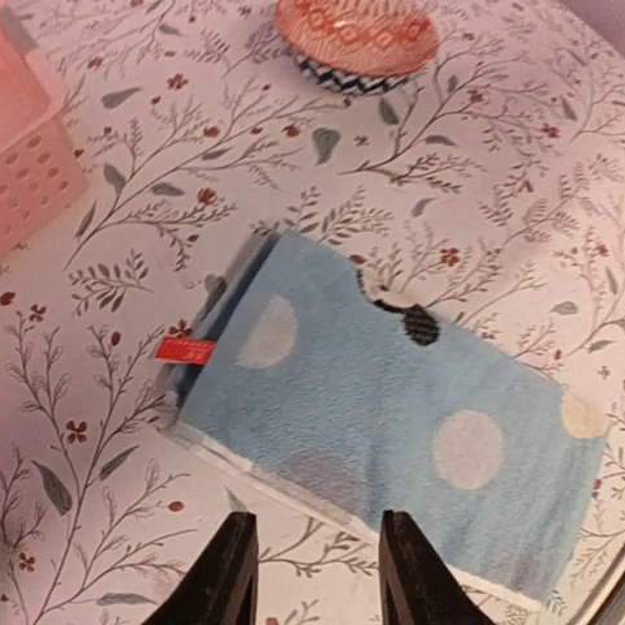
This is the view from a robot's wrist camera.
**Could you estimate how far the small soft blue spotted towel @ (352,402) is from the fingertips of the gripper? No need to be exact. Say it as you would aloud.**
six inches

